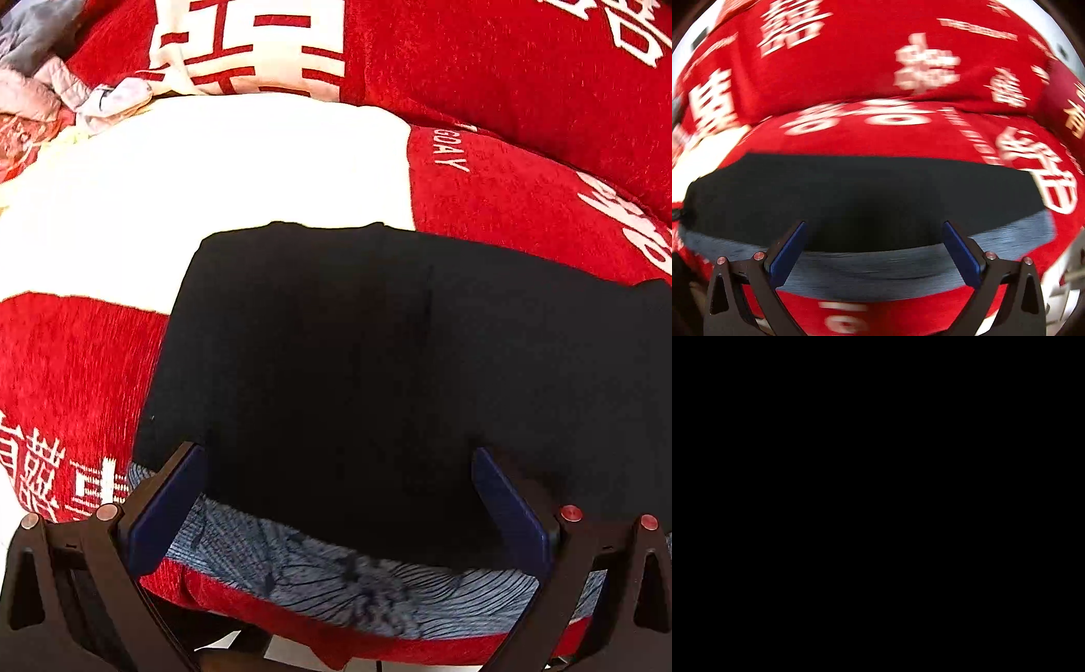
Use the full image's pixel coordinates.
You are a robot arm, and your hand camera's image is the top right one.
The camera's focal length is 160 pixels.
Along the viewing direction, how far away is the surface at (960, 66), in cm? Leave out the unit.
33.9
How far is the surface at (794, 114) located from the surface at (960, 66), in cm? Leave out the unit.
54.0
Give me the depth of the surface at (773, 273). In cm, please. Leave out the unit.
5.7
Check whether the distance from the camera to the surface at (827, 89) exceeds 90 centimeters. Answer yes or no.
No
